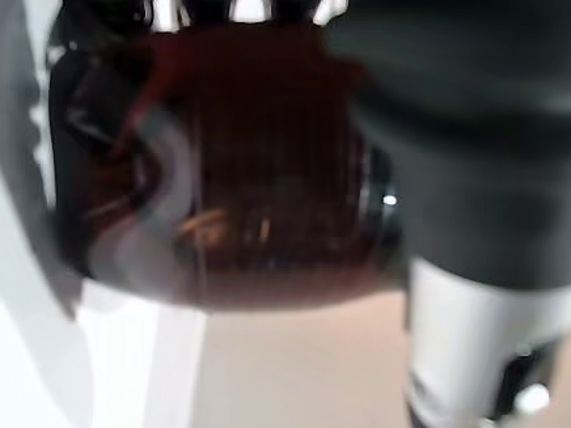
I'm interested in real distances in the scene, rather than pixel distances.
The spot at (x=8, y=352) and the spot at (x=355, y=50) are 10.7 centimetres apart.
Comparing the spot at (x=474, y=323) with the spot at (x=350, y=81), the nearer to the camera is the spot at (x=474, y=323).
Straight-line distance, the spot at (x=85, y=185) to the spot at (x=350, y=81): 7.0 centimetres.
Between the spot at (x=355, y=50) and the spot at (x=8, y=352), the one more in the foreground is the spot at (x=355, y=50).
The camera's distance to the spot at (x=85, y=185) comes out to 10.3 centimetres.
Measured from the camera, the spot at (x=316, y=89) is 9.8 centimetres away.
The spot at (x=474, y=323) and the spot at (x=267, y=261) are 4.7 centimetres apart.
